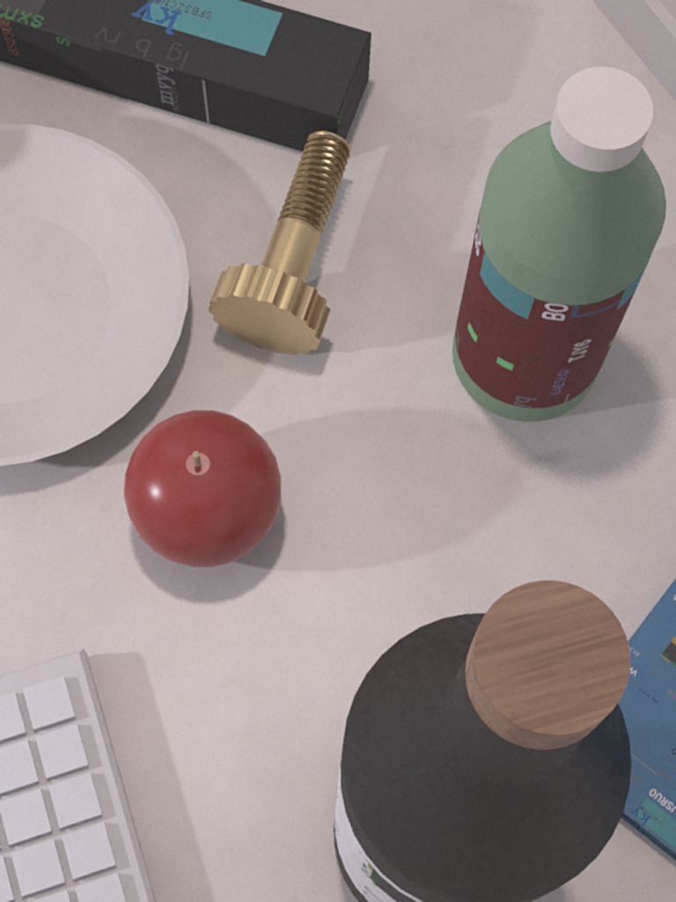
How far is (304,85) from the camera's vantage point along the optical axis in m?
0.64

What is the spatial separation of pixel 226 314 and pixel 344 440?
0.07 m

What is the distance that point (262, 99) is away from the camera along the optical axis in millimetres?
643

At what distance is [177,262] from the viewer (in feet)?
2.06

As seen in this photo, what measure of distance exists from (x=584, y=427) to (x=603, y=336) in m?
0.07

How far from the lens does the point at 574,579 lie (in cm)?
60.5

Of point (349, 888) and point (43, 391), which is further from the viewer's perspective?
point (43, 391)

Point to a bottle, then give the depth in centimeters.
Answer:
(487, 753), 31.9 centimeters

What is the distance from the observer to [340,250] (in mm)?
655

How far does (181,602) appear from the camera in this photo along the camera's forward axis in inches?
23.59

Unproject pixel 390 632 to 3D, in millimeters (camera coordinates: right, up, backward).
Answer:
(21, -72, -596)

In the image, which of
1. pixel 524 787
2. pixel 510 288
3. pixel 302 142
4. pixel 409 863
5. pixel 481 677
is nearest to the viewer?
pixel 481 677

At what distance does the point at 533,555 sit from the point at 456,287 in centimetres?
12.3

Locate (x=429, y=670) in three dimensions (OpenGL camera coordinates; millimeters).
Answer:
(22, -53, -366)

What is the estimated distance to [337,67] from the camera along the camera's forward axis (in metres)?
0.65

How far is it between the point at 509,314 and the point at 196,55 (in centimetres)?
19.8

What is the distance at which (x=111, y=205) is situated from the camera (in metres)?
0.65
